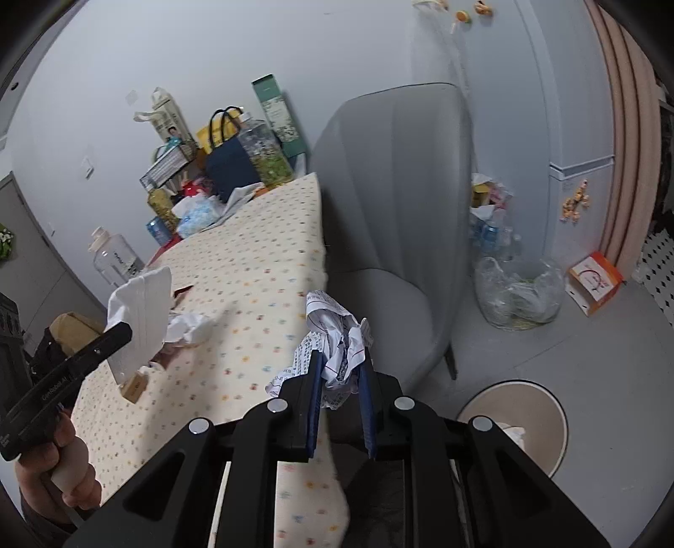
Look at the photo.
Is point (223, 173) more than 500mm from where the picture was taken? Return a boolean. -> true
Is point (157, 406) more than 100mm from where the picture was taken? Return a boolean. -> true
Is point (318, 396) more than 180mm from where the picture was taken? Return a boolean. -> false
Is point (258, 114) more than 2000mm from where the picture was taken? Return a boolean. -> false
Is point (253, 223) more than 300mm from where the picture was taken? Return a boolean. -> true
